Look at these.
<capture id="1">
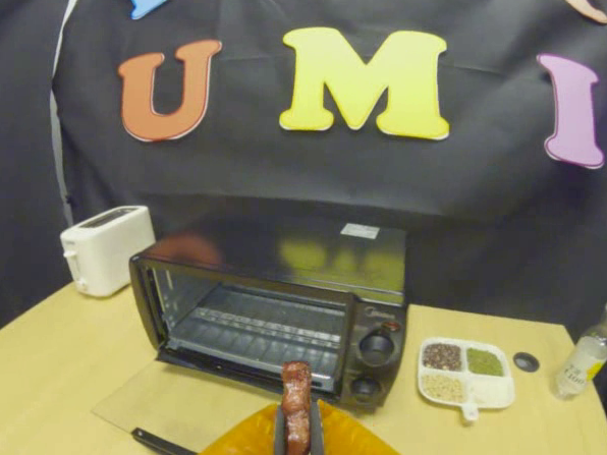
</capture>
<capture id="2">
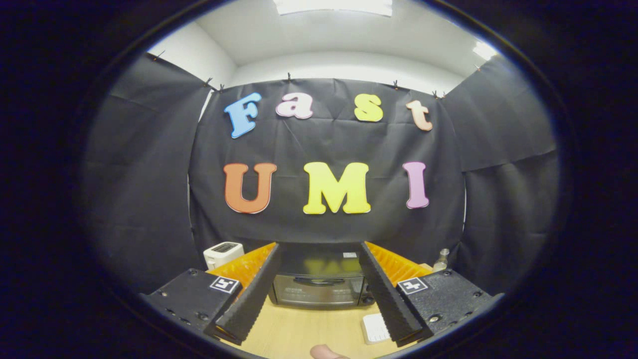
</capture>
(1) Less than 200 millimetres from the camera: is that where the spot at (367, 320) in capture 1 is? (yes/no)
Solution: no
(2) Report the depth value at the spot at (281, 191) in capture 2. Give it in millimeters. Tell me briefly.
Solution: Looks like 806 millimetres.
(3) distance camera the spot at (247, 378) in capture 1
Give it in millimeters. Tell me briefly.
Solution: About 381 millimetres.
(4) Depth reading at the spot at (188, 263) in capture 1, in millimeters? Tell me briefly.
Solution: Depth: 366 millimetres.
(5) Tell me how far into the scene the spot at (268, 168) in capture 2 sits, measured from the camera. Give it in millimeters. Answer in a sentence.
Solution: The spot at (268, 168) in capture 2 sits about 822 millimetres away.
